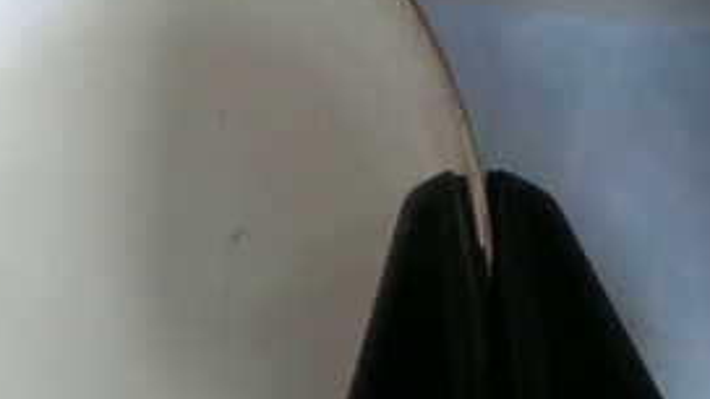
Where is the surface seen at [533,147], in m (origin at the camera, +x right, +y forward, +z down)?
(0.151, 0.716, -0.044)

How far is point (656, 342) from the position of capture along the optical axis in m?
0.69

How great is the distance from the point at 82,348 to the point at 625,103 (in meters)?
0.60

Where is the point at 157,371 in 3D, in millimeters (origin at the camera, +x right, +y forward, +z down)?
(-38, 167, 33)

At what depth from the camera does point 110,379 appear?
16.9 centimetres

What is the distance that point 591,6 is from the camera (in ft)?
1.88

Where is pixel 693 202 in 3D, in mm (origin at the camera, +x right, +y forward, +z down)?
(275, 682, 2)

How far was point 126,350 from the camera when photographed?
0.555 feet

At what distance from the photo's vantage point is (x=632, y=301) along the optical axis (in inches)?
27.43

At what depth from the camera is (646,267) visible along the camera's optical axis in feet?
2.28

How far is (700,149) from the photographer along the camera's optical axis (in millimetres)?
679

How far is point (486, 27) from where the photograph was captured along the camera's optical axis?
0.72 metres

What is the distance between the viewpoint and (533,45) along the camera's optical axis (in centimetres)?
71.4
